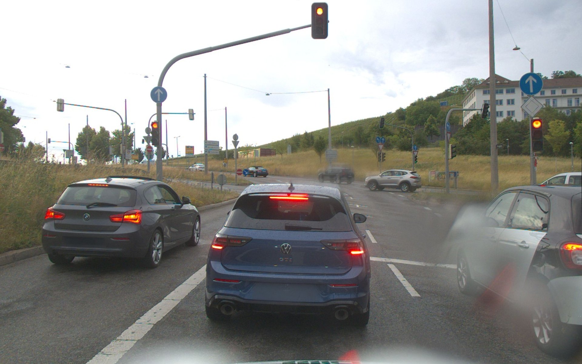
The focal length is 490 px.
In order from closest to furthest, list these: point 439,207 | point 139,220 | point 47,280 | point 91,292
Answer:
point 91,292 < point 47,280 < point 139,220 < point 439,207

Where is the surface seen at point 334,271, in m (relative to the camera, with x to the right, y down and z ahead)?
(0.37, 0.84, 4.66)

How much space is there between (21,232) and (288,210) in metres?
6.73

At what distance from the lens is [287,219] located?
4.86 meters

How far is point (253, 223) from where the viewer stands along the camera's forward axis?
15.9ft

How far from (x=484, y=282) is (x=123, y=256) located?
206 inches

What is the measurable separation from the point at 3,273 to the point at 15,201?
2660mm

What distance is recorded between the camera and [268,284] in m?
4.59

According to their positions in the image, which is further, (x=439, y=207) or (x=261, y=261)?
(x=439, y=207)

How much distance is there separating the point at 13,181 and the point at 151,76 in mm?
7381

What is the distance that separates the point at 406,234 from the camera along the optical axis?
14375 mm

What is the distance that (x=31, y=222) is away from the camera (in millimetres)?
9799

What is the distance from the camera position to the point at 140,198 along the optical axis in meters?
7.70

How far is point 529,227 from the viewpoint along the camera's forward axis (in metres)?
5.38

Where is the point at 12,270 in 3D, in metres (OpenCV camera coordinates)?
(-4.40, 1.36, 7.61)

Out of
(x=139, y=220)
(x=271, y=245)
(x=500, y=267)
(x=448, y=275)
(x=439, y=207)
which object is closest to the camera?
(x=271, y=245)

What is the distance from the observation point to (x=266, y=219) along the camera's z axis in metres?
4.82

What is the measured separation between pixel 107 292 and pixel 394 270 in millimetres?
4718

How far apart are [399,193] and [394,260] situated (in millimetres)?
25619

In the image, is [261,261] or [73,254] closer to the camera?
[261,261]

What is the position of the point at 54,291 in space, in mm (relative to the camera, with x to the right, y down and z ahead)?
(-3412, 1512, 6916)

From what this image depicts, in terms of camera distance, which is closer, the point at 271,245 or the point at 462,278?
the point at 271,245

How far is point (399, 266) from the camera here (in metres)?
9.14
